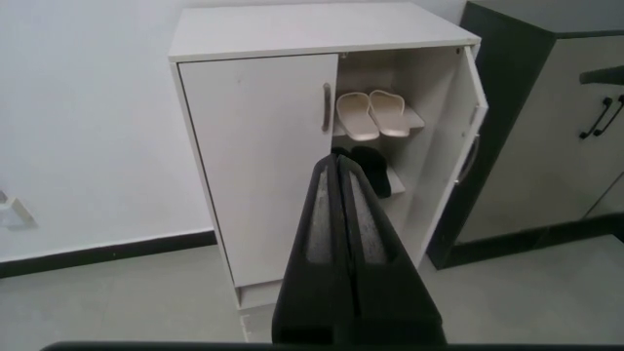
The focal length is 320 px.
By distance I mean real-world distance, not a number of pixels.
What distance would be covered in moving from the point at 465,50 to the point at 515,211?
0.63 metres

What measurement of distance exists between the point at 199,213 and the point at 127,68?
1.548ft

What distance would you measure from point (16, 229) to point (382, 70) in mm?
1106

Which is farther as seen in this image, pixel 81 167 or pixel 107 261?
pixel 107 261

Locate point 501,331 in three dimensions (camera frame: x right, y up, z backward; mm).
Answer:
(576, -458, -946)

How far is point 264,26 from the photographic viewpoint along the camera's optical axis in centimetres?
54.0

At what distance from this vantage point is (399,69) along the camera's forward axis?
31.99 inches

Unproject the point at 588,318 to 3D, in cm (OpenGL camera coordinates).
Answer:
(87.2, -43.5, -98.7)

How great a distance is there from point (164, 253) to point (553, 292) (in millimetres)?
1298

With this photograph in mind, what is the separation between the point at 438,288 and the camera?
102.6cm

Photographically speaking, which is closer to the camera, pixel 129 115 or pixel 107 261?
pixel 129 115

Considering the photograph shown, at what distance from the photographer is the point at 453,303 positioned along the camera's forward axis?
100.0cm

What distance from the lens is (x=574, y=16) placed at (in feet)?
2.22

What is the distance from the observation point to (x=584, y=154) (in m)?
0.85

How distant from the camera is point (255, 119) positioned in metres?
0.53

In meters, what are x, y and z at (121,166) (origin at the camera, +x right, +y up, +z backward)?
(-0.497, 0.034, -0.841)

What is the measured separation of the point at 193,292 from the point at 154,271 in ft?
0.51

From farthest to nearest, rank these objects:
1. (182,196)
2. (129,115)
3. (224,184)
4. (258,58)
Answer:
(182,196) > (129,115) > (224,184) > (258,58)

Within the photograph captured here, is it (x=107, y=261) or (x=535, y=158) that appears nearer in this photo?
(x=535, y=158)

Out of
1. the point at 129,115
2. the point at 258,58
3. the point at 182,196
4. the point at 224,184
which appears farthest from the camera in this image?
the point at 182,196

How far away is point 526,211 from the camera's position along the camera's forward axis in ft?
3.20

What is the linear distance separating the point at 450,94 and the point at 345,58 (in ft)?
0.95

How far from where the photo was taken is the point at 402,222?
88.2 centimetres
